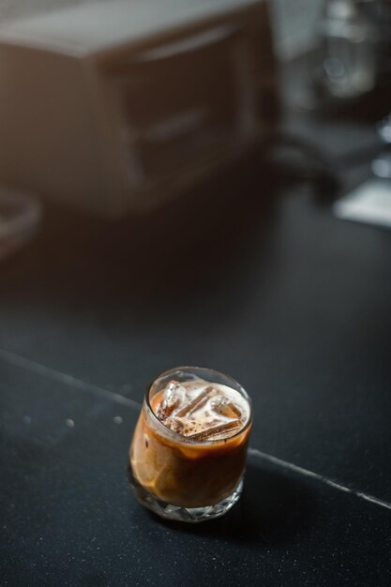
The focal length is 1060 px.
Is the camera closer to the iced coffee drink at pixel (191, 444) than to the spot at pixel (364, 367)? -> Yes
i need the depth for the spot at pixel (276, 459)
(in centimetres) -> 89.5 cm
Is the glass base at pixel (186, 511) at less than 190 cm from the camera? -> Yes
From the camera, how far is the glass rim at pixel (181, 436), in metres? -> 0.784 m
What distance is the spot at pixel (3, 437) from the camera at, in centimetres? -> 91.9 cm
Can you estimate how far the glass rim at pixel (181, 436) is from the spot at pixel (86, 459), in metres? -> 0.142 m
